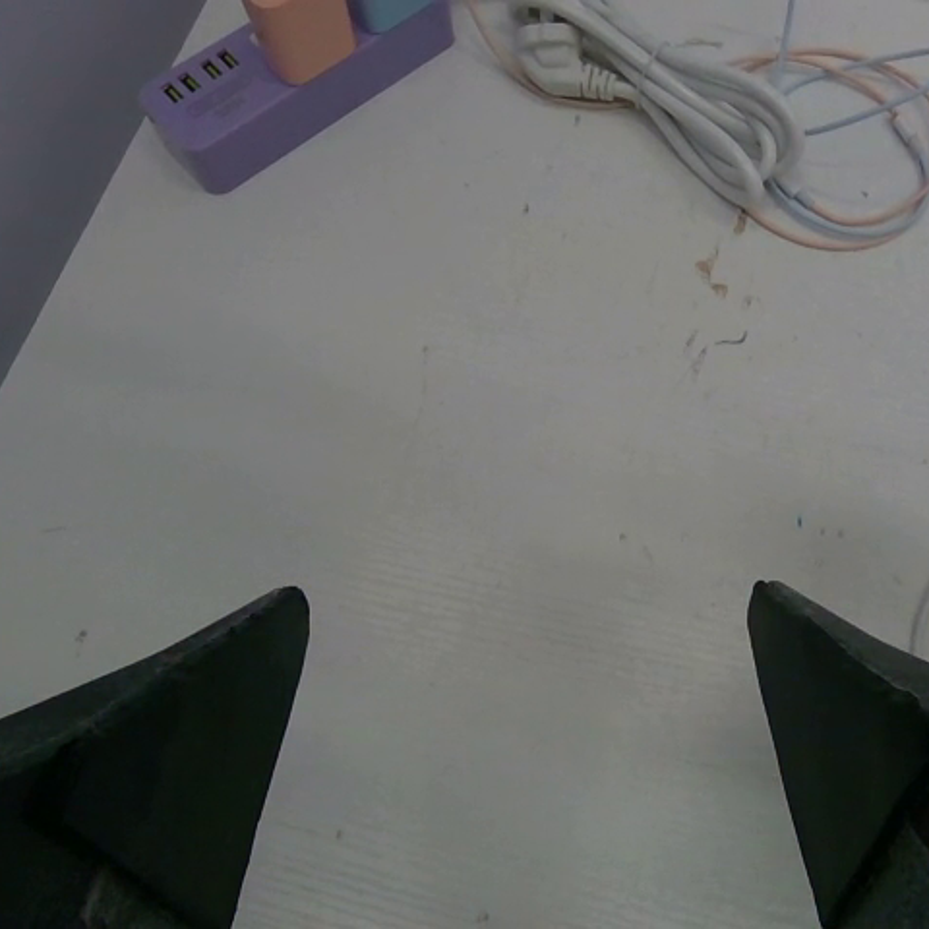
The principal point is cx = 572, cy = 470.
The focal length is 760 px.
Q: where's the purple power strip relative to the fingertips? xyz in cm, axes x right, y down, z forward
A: (-15.5, -19.2, 20.0)
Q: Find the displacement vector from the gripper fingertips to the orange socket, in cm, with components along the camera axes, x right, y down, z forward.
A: (-11.3, -22.2, 18.9)
